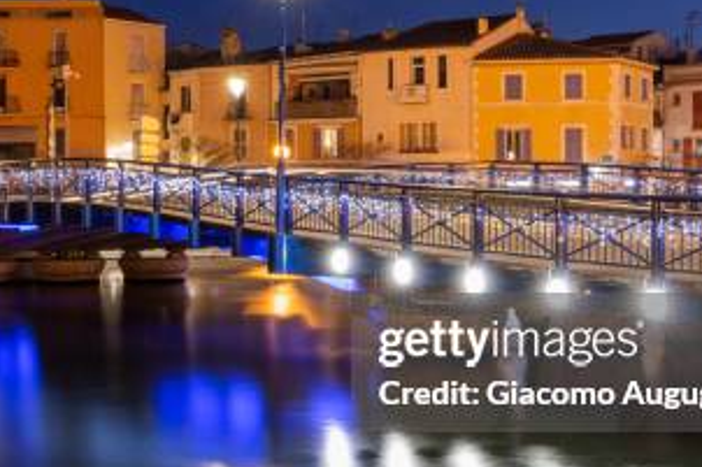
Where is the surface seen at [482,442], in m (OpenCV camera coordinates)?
(1.61, 2.58, 19.14)

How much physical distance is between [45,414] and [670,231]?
10.1 meters

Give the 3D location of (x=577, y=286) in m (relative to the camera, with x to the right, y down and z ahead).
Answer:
(3.61, 0.85, 24.94)

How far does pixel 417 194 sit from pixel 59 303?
20830mm

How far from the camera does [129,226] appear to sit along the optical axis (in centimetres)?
3808

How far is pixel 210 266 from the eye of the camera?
64144mm

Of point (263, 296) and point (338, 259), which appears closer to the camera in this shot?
point (338, 259)

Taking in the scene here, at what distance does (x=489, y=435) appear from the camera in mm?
19688

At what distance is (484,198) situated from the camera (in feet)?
86.6

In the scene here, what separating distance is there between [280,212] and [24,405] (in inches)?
352

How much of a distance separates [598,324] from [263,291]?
2470 centimetres

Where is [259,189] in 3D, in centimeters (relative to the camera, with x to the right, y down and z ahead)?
(-198, -95, 3300)

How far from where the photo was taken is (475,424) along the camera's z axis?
20.6 m

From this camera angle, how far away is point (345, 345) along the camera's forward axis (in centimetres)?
3272

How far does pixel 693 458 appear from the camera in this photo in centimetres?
1804

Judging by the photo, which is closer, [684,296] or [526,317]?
[684,296]

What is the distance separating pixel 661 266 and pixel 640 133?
54935 millimetres

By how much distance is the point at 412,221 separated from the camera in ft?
97.3

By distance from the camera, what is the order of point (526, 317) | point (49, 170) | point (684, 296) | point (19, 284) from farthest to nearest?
1. point (19, 284)
2. point (49, 170)
3. point (526, 317)
4. point (684, 296)

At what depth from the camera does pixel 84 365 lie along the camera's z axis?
95.6 feet

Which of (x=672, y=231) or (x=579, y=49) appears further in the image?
(x=579, y=49)

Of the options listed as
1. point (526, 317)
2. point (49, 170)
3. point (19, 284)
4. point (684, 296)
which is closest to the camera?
point (684, 296)

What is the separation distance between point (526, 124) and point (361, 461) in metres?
58.2
